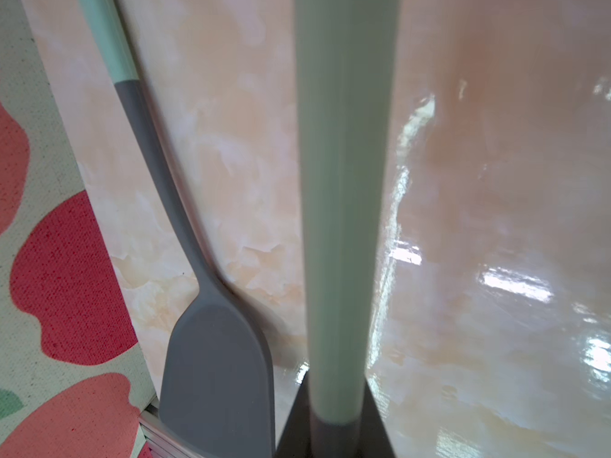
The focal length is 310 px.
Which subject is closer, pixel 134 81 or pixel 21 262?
pixel 134 81

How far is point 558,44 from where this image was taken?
0.075 meters

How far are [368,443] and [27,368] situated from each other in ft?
1.216

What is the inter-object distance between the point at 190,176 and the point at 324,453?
0.485ft

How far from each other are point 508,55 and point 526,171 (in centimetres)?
3.4

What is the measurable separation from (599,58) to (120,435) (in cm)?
55.5

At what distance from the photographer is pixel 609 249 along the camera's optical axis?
90 mm

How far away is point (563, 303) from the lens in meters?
0.105

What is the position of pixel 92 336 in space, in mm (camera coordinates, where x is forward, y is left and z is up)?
(362, 228, -107)

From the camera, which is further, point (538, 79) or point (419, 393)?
point (419, 393)

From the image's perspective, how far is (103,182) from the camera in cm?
22.7

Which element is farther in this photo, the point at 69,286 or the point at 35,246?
the point at 69,286

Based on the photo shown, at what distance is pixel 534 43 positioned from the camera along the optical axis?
0.078 meters

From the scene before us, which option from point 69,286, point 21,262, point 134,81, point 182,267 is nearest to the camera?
point 134,81

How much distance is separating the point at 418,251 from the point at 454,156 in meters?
0.040

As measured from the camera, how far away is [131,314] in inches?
12.07

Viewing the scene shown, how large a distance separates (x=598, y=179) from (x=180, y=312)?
262mm

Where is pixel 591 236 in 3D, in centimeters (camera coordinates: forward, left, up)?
(9.1, -9.3, -0.2)

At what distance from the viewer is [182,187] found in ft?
0.602

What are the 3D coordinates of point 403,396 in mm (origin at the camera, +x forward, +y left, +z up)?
(168, -54, -85)

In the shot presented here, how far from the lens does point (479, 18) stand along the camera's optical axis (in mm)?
82

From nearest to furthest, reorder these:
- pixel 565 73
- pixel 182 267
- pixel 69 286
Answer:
1. pixel 565 73
2. pixel 182 267
3. pixel 69 286

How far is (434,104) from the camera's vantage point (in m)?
0.098
